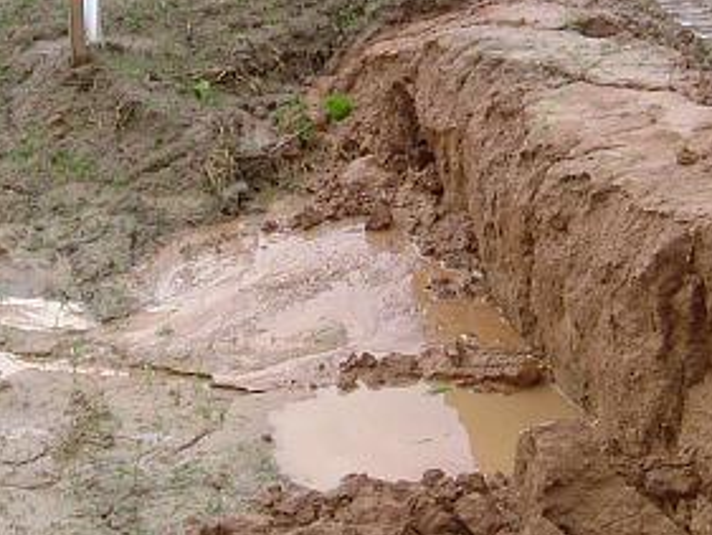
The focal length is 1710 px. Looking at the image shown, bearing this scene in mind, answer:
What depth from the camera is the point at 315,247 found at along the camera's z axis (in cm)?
1174

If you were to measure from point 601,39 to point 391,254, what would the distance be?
206 centimetres

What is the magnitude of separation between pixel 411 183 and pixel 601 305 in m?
3.26

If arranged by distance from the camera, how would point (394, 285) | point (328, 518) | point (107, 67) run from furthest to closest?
1. point (107, 67)
2. point (394, 285)
3. point (328, 518)

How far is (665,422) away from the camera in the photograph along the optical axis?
868 centimetres

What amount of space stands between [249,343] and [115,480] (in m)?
1.66

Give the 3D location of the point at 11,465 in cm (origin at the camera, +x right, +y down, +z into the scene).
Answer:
(-192, 110, 958)

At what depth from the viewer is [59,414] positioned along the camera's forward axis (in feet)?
33.1

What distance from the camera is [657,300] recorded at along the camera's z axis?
28.1ft

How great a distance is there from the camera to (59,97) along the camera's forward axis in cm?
1326

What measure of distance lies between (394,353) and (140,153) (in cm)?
321

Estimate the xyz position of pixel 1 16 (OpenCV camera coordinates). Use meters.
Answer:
(-2.88, -2.03, 14.17)

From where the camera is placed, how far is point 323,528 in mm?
8464

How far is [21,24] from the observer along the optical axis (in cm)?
1407

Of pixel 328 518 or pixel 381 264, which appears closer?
pixel 328 518

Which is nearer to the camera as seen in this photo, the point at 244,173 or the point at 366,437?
the point at 366,437

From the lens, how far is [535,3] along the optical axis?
12703 mm

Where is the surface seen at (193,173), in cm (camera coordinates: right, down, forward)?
(-118, -68, 1257)

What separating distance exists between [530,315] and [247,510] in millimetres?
2365

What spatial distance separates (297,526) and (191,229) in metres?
3.96

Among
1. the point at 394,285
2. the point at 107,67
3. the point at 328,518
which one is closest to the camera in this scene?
the point at 328,518

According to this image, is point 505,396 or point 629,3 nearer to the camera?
point 505,396

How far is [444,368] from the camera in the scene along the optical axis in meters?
10.1
